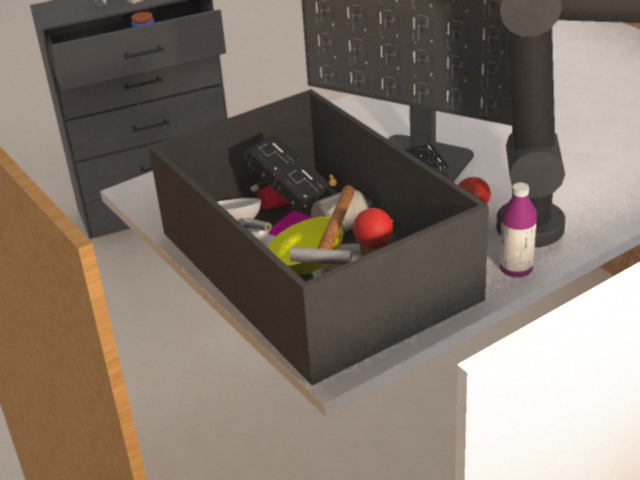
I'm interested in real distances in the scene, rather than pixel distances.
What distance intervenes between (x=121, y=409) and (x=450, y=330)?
2.262 feet

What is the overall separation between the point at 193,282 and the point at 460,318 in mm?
553

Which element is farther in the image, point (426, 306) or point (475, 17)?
point (475, 17)

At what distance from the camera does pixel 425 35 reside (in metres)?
2.252

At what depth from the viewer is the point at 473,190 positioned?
2.219 meters

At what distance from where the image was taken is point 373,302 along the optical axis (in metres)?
1.832

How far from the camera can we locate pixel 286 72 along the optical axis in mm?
4863

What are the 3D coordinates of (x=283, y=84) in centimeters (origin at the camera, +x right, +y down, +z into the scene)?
(-16.8, -71.4, 476.3)

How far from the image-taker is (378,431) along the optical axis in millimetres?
2943

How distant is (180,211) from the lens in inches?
83.27

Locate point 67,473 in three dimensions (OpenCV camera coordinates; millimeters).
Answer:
(-511, 473, 2099)

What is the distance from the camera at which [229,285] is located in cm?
202.4

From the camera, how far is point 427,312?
1.929 m

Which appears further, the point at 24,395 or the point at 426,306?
the point at 24,395

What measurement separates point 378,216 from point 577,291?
5.479 feet

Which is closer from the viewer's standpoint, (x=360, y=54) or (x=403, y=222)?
(x=403, y=222)

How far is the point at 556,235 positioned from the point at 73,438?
103.7 cm

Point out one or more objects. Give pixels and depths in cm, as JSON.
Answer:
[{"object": "hammer", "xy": [328, 237], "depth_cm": 192.7}, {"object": "box", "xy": [286, 172], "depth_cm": 216.3}]
